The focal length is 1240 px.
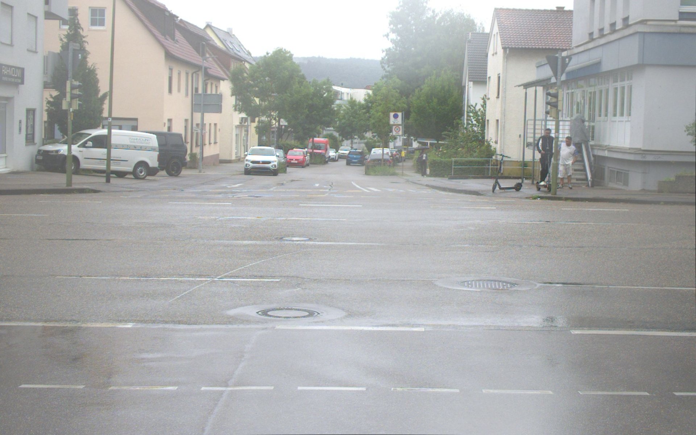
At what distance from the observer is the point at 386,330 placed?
1275 cm

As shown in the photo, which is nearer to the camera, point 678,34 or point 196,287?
point 196,287

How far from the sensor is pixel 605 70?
44873mm

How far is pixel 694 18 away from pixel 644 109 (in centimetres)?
337

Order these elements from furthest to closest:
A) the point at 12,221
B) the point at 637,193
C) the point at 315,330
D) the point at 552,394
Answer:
1. the point at 637,193
2. the point at 12,221
3. the point at 315,330
4. the point at 552,394

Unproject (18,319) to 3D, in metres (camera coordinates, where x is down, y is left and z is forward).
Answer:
(1.13, 3.51, 13.33)

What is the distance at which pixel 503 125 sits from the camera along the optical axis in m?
78.2

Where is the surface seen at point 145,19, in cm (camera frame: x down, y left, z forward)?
(-1017, 1059, 6584)

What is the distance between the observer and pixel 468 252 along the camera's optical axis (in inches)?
776

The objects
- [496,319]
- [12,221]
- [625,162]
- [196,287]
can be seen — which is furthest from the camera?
[625,162]

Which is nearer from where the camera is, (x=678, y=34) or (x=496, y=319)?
(x=496, y=319)

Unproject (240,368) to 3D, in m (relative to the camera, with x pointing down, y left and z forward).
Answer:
(1.30, 0.89, 10.45)

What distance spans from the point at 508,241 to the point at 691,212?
8.10 m

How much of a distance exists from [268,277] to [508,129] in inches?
2413

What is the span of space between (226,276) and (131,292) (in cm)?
182

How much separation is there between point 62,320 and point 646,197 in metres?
22.6

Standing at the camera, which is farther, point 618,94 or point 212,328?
point 618,94

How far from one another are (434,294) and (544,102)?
60.4m

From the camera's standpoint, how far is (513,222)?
24.8m

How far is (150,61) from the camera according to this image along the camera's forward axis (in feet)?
216

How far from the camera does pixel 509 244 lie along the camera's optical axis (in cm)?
2110

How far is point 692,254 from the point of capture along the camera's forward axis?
19794 mm

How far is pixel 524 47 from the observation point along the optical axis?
73686 millimetres
